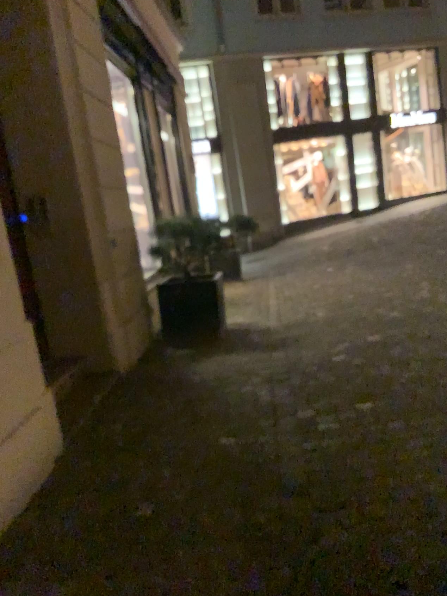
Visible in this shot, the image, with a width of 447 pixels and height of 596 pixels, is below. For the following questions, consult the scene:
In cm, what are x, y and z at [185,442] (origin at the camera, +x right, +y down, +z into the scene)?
(-21, 79, 308)

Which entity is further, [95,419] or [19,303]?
[95,419]

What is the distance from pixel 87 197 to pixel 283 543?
10.6ft

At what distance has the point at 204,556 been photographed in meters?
2.09

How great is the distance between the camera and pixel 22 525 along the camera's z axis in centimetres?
239

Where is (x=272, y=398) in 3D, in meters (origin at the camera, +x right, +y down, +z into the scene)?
(0.31, 0.63, 3.61)

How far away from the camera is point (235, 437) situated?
10.1 ft

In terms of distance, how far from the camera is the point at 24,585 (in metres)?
2.02

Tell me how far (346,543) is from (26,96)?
150 inches

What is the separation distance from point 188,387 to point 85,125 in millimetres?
2258

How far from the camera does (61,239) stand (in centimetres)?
449

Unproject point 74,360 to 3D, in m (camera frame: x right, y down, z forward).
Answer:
(-1.19, 0.51, 4.56)

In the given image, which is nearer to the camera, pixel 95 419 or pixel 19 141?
pixel 95 419

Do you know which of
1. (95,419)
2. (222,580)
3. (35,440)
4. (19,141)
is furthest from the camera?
(19,141)

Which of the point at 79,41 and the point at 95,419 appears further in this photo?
the point at 79,41

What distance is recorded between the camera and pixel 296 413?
130 inches

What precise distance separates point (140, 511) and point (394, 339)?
2.61 meters

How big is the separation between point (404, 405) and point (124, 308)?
103 inches

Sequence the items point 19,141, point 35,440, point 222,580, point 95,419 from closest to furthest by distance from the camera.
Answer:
point 222,580, point 35,440, point 95,419, point 19,141

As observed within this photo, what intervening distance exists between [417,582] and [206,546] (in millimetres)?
762

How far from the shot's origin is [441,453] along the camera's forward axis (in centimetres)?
251

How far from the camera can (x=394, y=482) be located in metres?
2.38

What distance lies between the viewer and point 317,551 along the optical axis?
6.72ft
